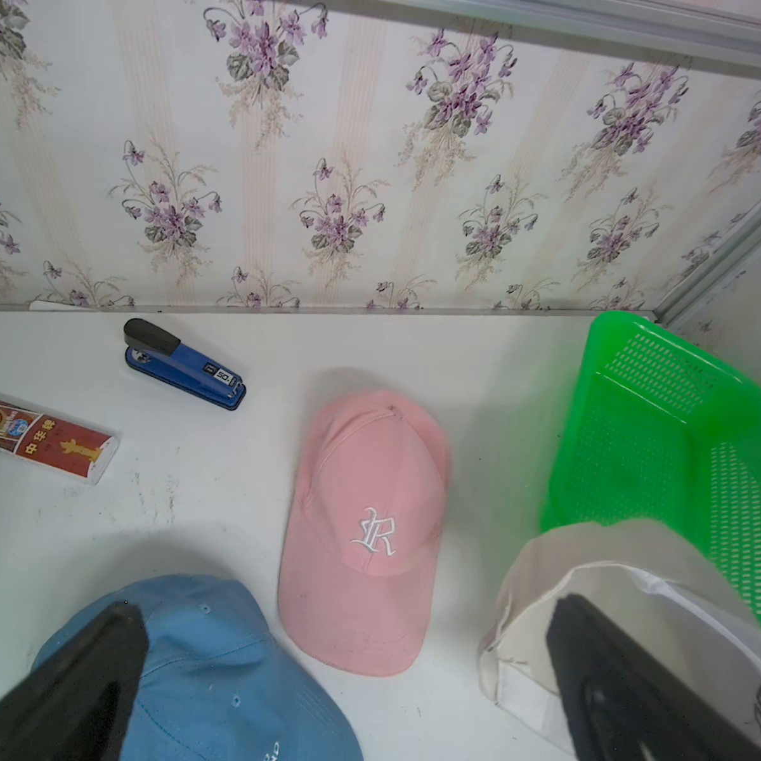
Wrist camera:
Operator: Looking at this photo, what's the depth of the soft pink cap at 363,513 (centimeters)? Just the number.
Robot: 40.3
Operator: Compute the lateral displacement of the soft pink cap at 363,513 from the center of the fingertips. Give it in centimeters. Just the number. Use signs: + is right.
Robot: 1.2
